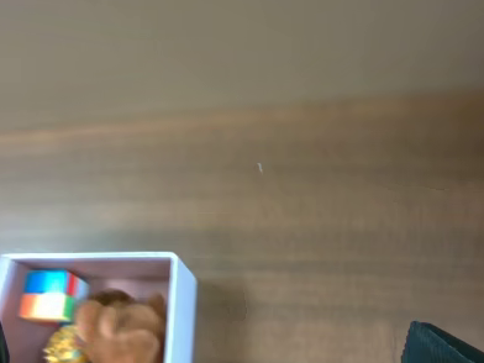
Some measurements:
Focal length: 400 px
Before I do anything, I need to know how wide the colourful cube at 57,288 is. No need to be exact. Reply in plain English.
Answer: Maybe 7 cm.
